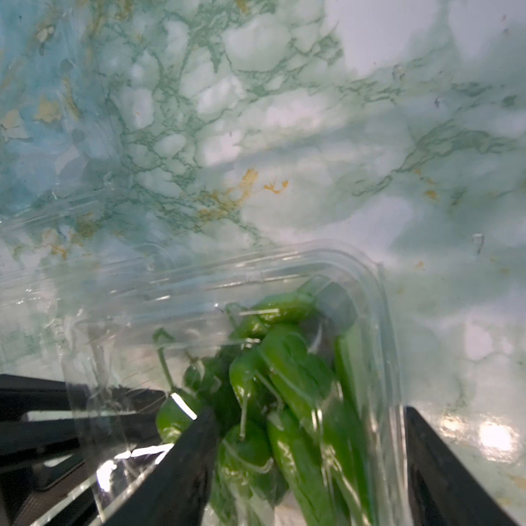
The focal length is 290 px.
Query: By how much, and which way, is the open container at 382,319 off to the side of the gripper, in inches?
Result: 1.5 in right
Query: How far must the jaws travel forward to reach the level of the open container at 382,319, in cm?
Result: 4.7 cm
